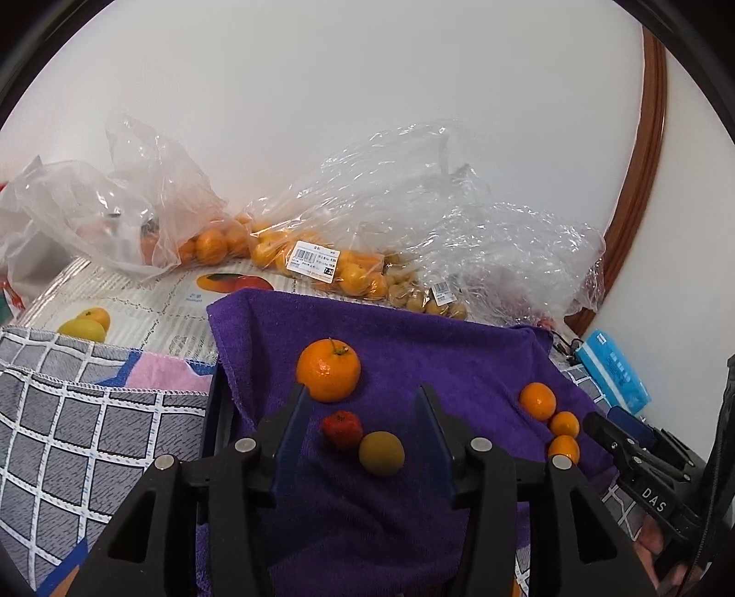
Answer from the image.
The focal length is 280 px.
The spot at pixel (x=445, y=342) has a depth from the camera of 27 cm.
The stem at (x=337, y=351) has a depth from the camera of 18 cm.
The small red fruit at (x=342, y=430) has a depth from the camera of 15 cm.
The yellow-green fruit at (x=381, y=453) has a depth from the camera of 14 cm.
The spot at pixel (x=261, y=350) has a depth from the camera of 19 cm.
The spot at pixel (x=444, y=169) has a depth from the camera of 29 cm.
